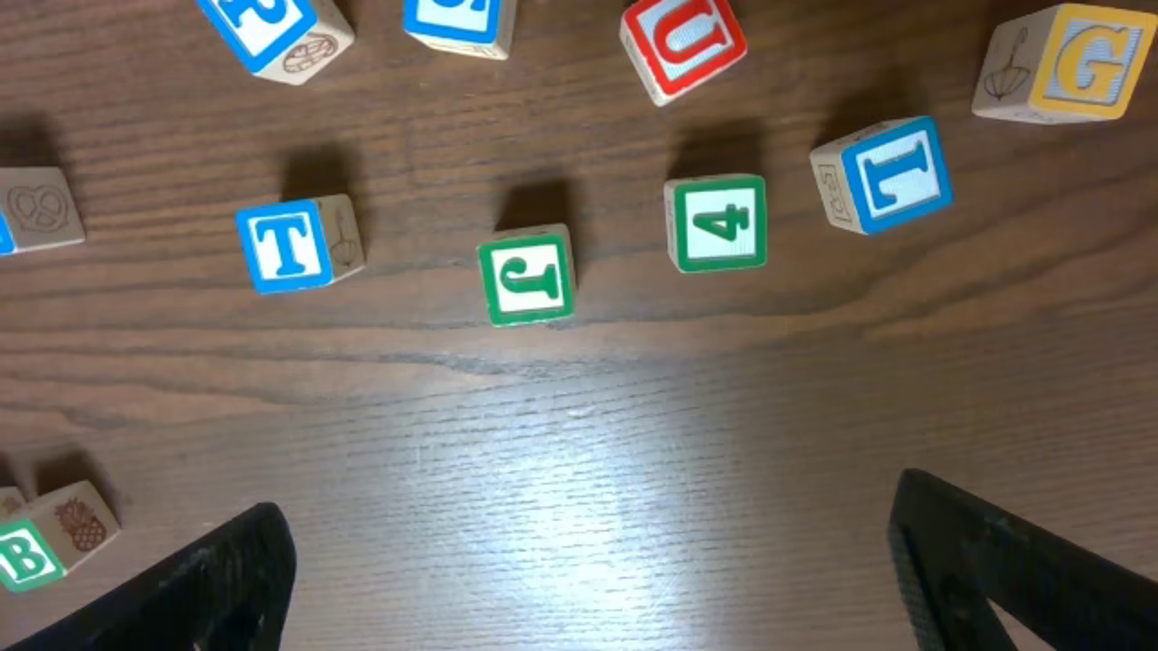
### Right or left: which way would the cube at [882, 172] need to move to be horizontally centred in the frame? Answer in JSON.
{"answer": "left"}

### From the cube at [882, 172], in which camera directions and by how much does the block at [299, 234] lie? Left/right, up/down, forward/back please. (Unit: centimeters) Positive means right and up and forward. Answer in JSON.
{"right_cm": -19.5, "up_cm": -1.8, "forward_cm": 1.4}

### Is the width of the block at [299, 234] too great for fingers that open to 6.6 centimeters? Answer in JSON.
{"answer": false}

